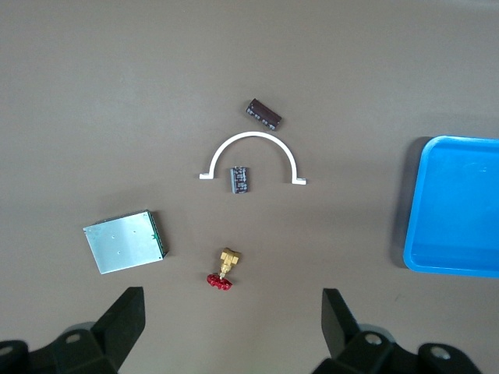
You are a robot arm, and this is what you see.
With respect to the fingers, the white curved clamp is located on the left.
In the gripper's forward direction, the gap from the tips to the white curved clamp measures 40.2cm.
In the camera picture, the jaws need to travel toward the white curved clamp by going up.
